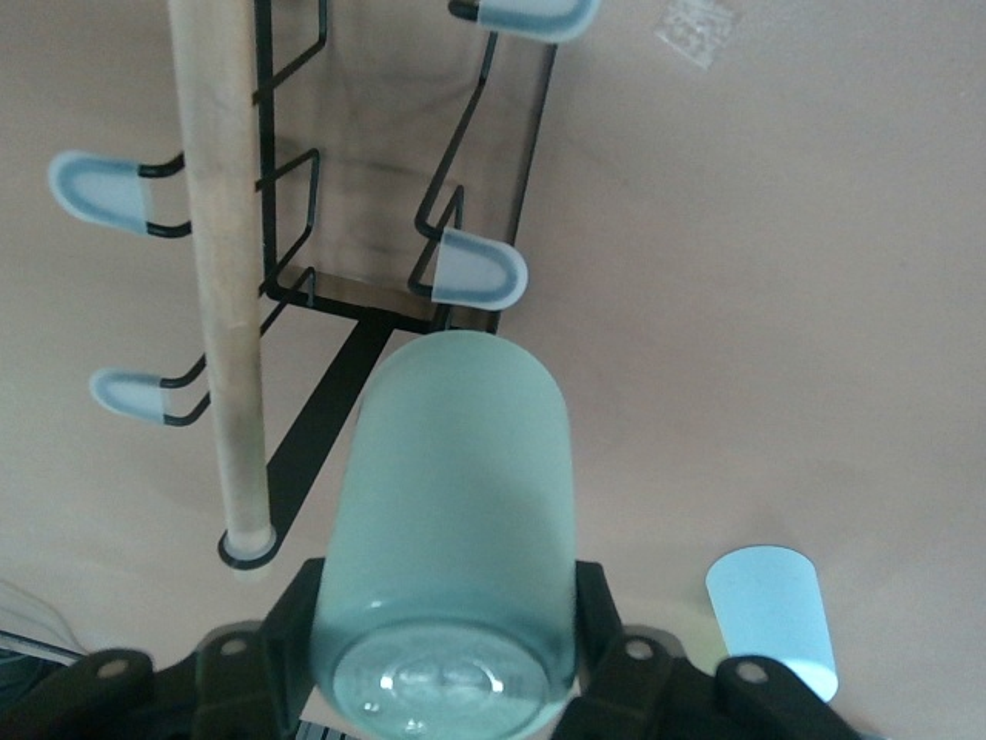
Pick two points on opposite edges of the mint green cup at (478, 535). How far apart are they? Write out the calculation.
Real size ≈ 5.5 cm
Edge pixels: (332, 535), (573, 535)
Apparent size = 573 − 332 = 241 px
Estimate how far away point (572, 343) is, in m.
0.340
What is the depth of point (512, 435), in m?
0.146
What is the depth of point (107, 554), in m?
0.516
